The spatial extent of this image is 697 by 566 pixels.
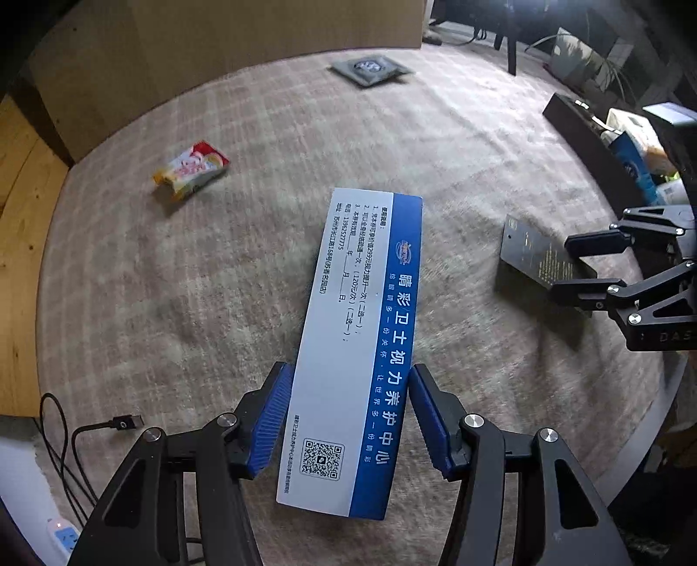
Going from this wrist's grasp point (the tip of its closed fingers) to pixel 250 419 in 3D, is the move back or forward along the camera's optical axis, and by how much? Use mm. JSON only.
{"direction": "back", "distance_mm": 59}

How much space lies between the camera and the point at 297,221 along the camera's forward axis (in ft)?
0.59

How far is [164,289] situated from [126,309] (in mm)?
43

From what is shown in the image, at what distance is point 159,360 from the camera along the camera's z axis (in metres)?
0.15

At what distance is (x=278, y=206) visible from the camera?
18.4 centimetres

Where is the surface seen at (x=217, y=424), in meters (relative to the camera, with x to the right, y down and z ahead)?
(-0.038, 0.039, 0.066)

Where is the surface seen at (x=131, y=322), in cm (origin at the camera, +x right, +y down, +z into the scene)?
(-16.4, 2.3, 15.6)

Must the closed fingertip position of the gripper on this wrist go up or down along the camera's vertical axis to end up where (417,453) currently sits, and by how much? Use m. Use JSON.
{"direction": "down", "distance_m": 0.059}

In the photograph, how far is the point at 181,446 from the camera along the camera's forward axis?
5.7 centimetres

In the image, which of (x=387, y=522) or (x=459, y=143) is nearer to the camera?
(x=387, y=522)

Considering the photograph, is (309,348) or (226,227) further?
(226,227)

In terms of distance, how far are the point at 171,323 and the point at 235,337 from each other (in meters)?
0.05

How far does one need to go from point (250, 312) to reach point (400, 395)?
10.3 cm

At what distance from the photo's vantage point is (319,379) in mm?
110

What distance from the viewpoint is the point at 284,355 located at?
151 mm

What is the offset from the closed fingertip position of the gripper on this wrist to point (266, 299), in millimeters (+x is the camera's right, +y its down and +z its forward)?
(-49, -31, 32)

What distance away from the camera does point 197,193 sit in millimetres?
190

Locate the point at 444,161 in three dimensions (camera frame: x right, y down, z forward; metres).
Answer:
(0.084, -0.114, 0.200)

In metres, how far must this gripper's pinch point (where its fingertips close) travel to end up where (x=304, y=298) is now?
0.05

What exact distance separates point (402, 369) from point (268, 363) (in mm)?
81

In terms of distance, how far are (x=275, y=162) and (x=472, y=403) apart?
9.00 inches

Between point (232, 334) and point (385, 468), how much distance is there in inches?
4.60

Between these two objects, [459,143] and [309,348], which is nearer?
[309,348]

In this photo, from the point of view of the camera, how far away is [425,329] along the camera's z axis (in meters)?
0.16

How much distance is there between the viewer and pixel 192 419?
0.452 feet
